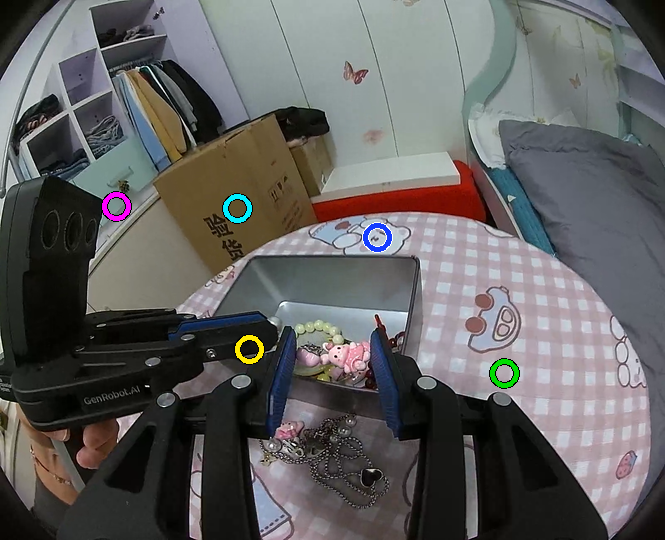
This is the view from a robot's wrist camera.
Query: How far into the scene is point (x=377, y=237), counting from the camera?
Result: about 11.2 in
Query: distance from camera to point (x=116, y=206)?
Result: about 28.1 in
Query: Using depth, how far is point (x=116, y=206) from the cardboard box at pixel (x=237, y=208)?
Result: about 21.0 in
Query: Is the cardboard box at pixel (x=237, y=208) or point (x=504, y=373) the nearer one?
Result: point (x=504, y=373)
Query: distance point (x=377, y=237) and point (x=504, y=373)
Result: about 7.6 in
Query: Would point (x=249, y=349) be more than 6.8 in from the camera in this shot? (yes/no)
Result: no
